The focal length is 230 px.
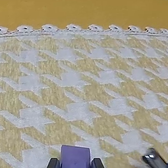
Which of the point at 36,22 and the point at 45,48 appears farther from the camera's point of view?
the point at 36,22

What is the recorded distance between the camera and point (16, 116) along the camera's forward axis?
20.5cm

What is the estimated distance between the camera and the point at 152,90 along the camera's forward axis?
0.276m

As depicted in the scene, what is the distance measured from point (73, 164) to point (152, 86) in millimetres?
172

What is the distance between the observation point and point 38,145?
0.622 feet

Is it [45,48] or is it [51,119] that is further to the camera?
[45,48]

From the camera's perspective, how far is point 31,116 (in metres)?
0.209

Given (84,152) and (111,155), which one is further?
(111,155)

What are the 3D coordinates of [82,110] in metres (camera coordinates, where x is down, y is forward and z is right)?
(0.026, 0.229, -0.002)

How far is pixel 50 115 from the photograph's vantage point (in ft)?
0.705

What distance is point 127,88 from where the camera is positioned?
0.881 feet

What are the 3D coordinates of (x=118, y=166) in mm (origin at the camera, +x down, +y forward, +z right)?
(71, 192, 30)

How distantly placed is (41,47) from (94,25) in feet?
0.351

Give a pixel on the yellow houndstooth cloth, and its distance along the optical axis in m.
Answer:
(14, 94), 0.224 m

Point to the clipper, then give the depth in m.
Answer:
(151,157), 0.169 m

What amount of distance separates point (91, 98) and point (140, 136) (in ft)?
0.208

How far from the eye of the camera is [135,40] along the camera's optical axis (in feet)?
1.161

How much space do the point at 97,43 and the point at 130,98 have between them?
0.333 ft

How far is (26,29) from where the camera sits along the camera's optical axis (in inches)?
12.10
